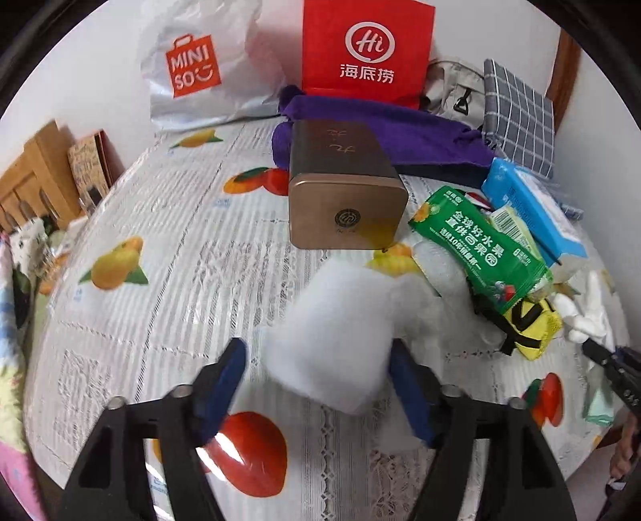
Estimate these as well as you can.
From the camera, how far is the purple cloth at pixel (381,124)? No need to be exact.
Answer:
About 35 cm
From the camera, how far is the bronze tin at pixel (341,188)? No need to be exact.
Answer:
About 15 cm
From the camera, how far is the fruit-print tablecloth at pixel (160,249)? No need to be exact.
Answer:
About 18 cm
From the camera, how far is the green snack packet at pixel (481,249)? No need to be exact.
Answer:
About 15 cm
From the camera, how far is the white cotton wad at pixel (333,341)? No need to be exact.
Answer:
About 12 cm
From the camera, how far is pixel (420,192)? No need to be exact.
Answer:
About 25 cm
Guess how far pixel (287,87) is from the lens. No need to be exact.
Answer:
About 33 cm
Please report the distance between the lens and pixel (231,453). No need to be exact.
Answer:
About 11 cm
